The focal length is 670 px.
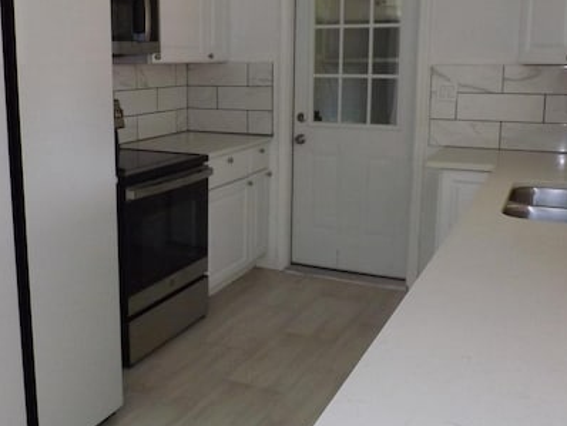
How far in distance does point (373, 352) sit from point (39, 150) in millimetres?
1350

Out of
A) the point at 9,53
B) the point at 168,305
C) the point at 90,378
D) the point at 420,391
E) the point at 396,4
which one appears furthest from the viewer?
the point at 396,4

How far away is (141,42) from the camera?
3.13 metres

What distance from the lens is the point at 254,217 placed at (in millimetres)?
4199

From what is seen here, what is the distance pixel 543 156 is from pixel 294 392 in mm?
1838

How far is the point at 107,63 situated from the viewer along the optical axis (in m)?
2.33

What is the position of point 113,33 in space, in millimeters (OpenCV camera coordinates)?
(-774, -817, 2947)

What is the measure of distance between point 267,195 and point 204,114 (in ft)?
2.27

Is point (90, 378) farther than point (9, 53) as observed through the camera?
Yes

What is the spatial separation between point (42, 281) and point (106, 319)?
1.34 ft

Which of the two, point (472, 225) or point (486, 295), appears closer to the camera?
point (486, 295)

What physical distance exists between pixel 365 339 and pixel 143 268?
1213 millimetres

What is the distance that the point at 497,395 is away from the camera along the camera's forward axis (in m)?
1.04

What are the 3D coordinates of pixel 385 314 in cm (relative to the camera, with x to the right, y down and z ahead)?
(56, 56, 380)

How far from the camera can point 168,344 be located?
3313 millimetres

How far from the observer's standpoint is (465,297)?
4.84 feet

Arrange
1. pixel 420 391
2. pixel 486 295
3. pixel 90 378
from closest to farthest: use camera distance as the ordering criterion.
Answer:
pixel 420 391, pixel 486 295, pixel 90 378

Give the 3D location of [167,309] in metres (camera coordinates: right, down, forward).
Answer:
(-0.56, 0.47, 3.22)

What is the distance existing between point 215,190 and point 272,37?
113cm

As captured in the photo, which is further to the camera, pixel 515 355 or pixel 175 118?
pixel 175 118

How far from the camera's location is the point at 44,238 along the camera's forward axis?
2.13m

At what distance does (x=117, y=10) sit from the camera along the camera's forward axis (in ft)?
9.71

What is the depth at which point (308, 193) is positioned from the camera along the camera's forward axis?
173 inches
